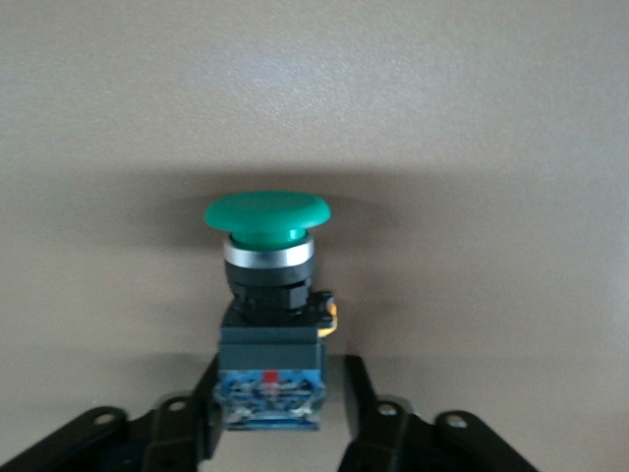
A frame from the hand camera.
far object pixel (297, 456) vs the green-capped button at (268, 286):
pixel (297, 456)
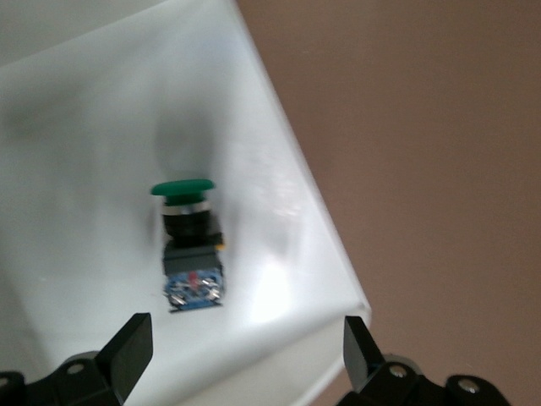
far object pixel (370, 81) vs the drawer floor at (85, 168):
pixel (370, 81)
